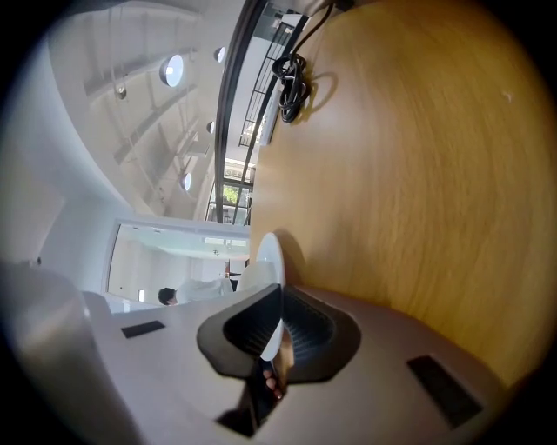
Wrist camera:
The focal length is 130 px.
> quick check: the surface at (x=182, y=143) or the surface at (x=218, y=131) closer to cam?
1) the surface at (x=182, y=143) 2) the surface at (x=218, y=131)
2
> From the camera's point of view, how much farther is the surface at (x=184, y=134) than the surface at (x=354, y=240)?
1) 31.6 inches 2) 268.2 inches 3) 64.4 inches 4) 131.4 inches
4
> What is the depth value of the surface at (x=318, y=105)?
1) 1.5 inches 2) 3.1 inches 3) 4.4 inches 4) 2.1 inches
3
